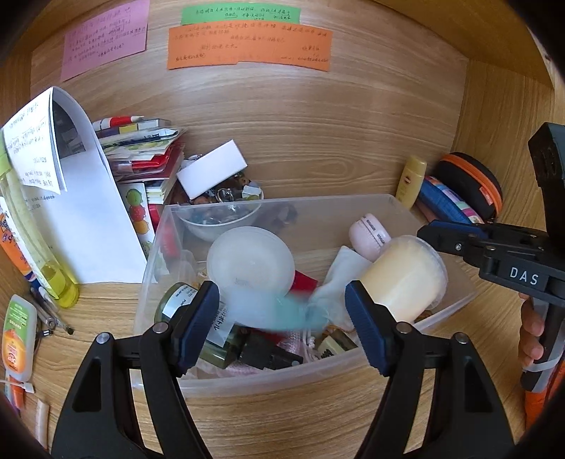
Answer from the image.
The spot at pixel <432, 218>: how much farther than the spot at pixel <177, 92>?
Answer:
11.2 centimetres
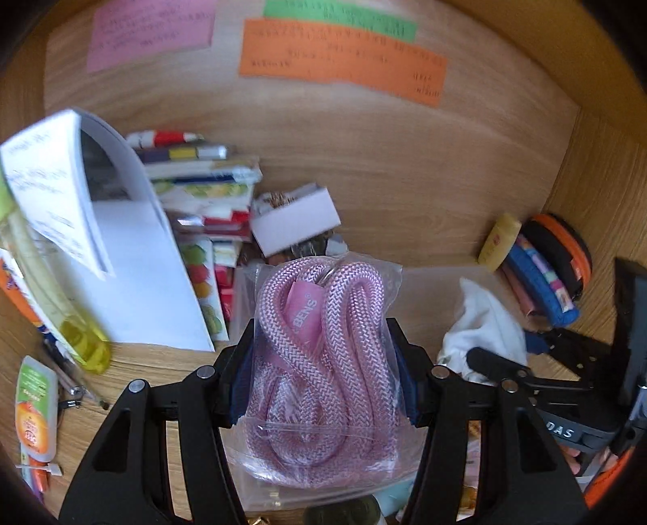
The spot at pixel <383, 240>: how much farther than the spot at pixel <150, 128>?
Answer:
16.3 centimetres
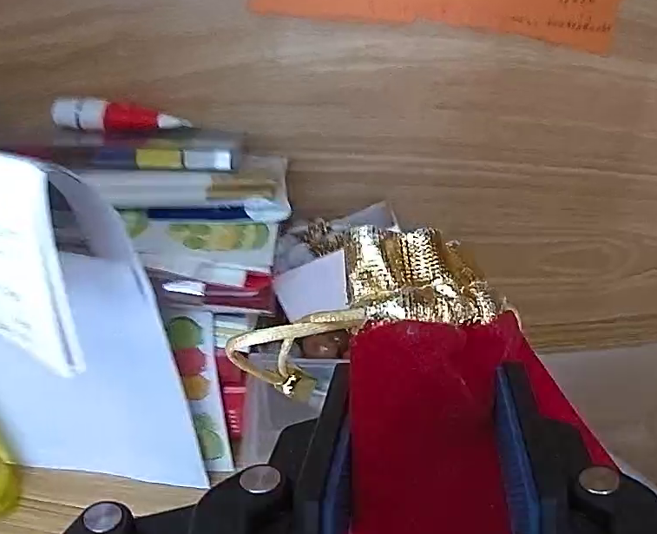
The spot at pixel <577, 274>: how much farther than the spot at pixel <73, 141>?
Answer:
9.3 centimetres
